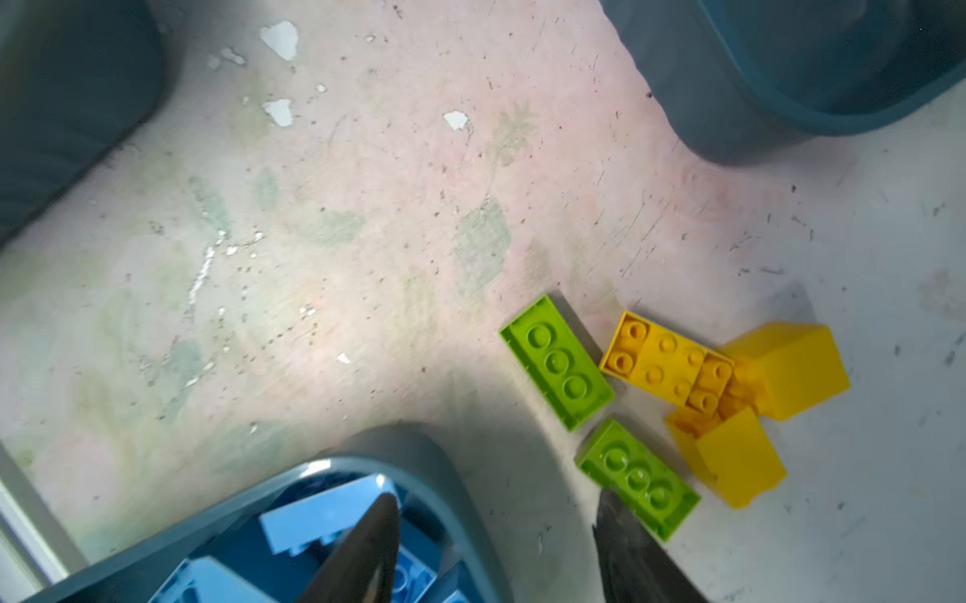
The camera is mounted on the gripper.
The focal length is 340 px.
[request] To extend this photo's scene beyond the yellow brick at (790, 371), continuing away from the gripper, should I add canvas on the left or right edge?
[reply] Right.
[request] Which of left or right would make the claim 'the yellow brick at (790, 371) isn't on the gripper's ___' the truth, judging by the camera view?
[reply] Left.
